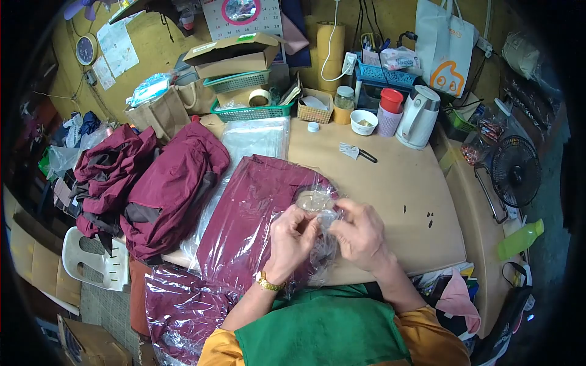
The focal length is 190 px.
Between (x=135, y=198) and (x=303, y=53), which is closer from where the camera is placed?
(x=135, y=198)

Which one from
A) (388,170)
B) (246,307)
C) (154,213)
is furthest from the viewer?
(388,170)

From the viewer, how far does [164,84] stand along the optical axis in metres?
0.56

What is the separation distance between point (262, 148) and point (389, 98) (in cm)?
45.6

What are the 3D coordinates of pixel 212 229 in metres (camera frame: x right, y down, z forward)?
(-0.198, 0.110, 0.440)

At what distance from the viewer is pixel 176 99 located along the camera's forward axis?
606mm

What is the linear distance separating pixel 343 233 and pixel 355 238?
2.0cm

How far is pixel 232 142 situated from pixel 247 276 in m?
0.45

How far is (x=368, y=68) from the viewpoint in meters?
0.53

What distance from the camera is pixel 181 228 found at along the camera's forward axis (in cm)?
42.2

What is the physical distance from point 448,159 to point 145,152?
3.990 feet

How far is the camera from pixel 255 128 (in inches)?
25.65

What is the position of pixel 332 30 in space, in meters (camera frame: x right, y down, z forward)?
(0.137, -0.508, 0.445)

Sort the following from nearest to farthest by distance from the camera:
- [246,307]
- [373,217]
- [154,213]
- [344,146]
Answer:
1. [373,217]
2. [246,307]
3. [154,213]
4. [344,146]

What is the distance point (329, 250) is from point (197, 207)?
36.3 centimetres

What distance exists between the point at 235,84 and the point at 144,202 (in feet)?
1.64

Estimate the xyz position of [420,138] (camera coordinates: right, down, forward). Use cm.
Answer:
(46.6, -16.9, 53.8)

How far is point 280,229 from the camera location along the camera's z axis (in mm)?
288

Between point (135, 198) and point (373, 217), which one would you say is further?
point (135, 198)

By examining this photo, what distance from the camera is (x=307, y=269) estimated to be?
13.72 inches

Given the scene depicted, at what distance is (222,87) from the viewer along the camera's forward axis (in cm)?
58.8

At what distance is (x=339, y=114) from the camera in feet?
2.12

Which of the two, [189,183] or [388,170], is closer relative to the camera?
[189,183]
